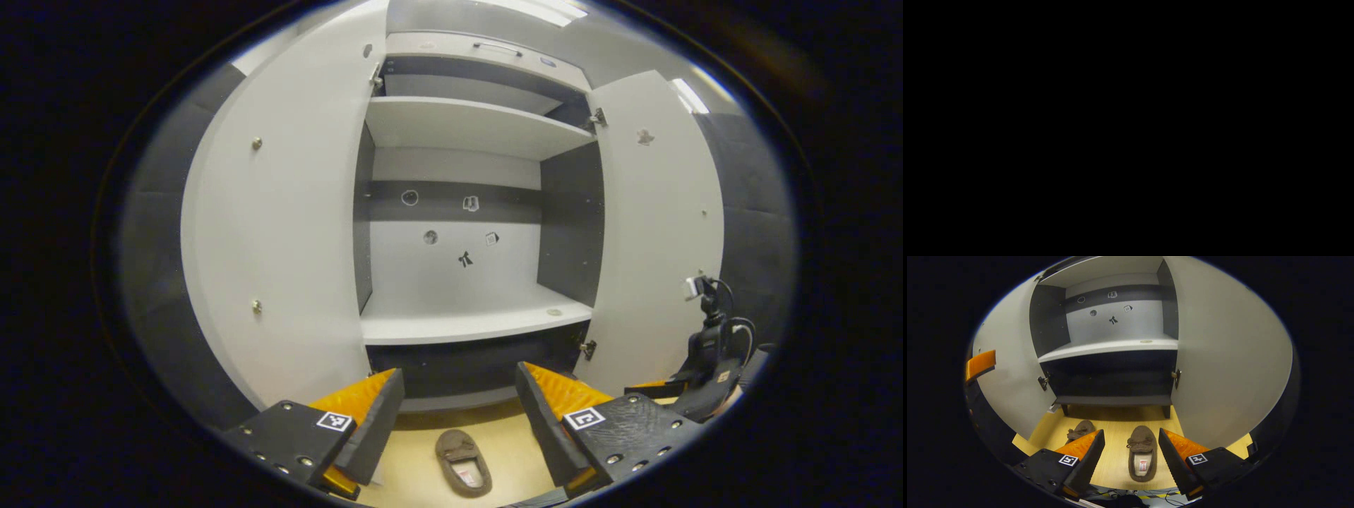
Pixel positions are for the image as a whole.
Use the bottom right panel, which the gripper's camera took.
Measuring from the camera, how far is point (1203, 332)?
13.9 cm

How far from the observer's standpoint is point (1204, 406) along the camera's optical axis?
16.6 cm

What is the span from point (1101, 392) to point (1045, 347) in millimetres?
320

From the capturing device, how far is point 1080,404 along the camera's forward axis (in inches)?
14.13

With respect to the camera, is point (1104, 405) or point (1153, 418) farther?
point (1153, 418)

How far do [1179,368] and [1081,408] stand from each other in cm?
45.6

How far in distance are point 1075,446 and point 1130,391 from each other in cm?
32.4

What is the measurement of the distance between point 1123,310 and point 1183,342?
365 mm

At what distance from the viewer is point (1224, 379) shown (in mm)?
114

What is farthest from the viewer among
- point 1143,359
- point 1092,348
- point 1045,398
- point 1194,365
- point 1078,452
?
point 1143,359

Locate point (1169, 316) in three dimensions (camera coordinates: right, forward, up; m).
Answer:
(0.142, 0.327, 0.286)

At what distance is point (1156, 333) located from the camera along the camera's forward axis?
1.534ft

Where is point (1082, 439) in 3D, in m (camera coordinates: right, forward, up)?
(-0.057, 0.108, -0.073)

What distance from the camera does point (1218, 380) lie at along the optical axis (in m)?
0.125

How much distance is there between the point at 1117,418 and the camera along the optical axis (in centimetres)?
43.4

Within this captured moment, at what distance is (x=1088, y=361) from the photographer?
496mm

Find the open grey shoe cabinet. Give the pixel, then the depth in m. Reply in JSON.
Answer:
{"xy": [1111, 347], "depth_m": 0.247}

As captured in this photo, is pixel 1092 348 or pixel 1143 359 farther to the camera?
pixel 1143 359
